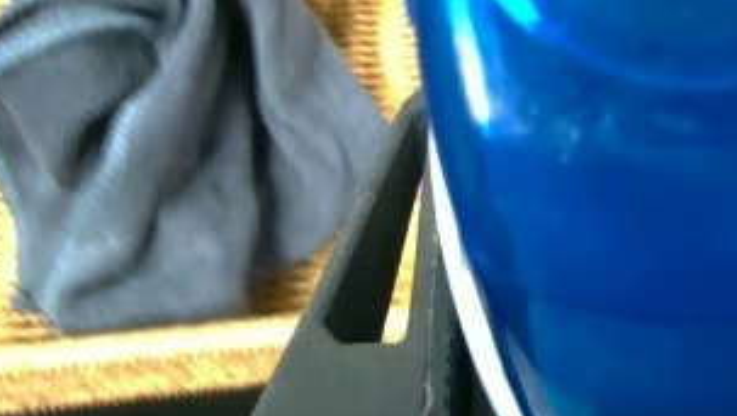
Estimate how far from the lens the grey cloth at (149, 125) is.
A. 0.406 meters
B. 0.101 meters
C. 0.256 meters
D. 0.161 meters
C.
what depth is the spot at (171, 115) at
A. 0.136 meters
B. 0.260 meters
B.
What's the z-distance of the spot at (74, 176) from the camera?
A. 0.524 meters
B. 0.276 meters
B.
